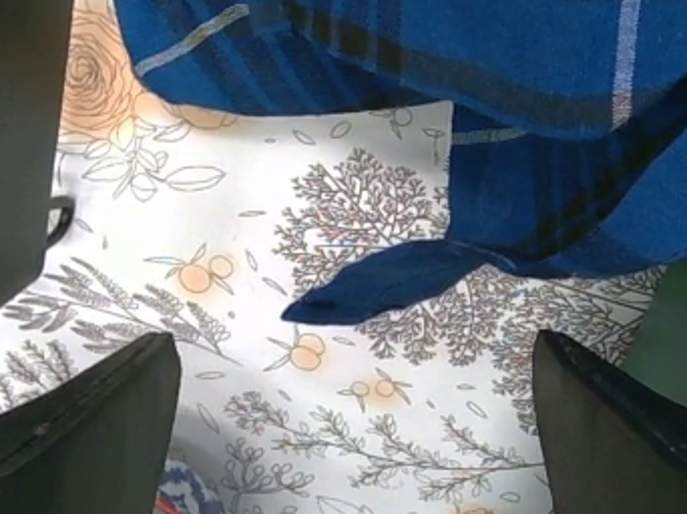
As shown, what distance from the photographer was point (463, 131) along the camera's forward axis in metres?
0.22

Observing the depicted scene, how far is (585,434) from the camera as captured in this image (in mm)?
113

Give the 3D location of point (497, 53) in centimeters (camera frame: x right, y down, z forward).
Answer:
(2.6, -3.4, 13.1)

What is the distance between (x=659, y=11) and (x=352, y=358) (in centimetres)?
18.4

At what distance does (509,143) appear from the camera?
0.22m

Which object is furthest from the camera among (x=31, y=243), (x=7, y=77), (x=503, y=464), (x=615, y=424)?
(x=503, y=464)

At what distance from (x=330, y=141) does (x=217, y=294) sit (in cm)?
6.9

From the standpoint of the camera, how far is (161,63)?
0.651 feet

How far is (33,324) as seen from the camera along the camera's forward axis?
0.968 feet

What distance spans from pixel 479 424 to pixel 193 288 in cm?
11.1

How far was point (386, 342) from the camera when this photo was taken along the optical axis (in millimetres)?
273

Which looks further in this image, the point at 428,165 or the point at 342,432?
the point at 342,432

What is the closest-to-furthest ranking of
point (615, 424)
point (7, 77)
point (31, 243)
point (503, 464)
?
point (615, 424) → point (7, 77) → point (31, 243) → point (503, 464)

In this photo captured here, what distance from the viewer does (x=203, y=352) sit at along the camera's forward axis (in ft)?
0.94

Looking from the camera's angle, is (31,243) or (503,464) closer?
(31,243)

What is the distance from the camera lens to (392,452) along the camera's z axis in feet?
0.95

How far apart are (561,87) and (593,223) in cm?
2.3

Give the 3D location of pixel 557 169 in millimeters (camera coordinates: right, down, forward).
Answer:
(55, -22, 201)

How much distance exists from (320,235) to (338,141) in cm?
3.3

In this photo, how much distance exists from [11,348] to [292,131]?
14.1 centimetres

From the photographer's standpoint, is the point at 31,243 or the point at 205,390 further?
the point at 205,390

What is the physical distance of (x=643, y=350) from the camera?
235mm

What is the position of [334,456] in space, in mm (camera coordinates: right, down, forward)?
(-3, 74, 295)
